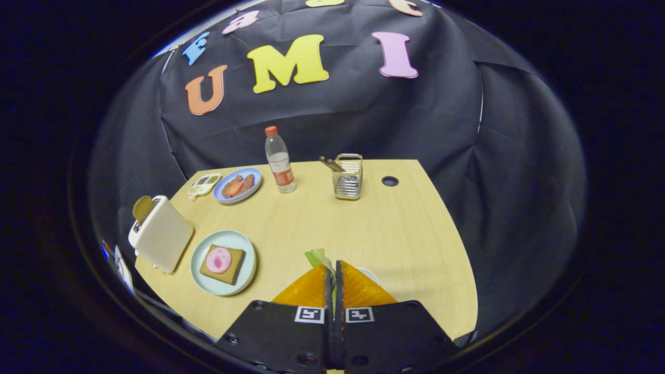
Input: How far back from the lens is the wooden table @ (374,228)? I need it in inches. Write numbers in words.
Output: fifteen inches
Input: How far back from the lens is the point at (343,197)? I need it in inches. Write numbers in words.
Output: eighteen inches
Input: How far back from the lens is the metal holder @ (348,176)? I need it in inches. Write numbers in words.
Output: seventeen inches
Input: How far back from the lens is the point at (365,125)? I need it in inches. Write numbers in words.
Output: twenty-seven inches
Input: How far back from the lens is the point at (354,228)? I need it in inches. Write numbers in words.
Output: fifteen inches
